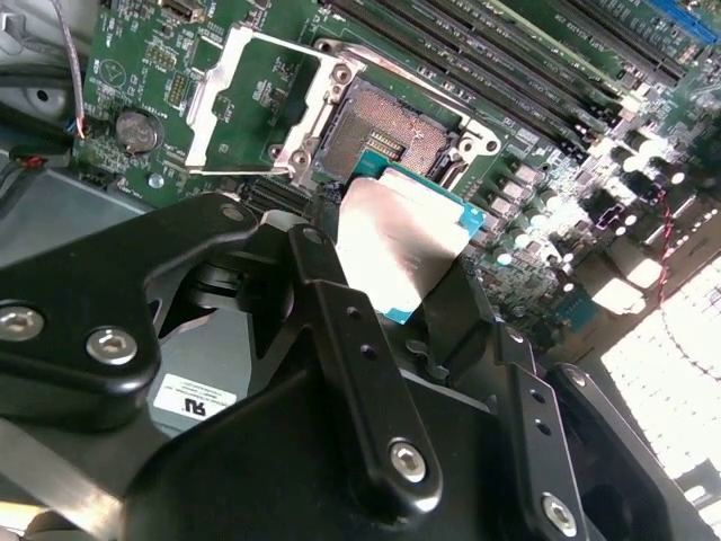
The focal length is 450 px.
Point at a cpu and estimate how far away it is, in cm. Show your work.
Position in the image: (397, 234)
Edge pixels: (342, 199), (442, 275)
Size in pixels = √((442 − 342)² + (275 − 199)²) = 126 px
Actual size ≈ 4.3 cm
Distance = focal length × actual size / size in pixels = 450 × 4.3 / 126 = 15.4 cm
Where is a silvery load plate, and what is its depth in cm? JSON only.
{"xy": [238, 99], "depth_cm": 21.7}
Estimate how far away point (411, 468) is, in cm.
6.2
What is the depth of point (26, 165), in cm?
21.0
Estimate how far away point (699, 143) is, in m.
0.222
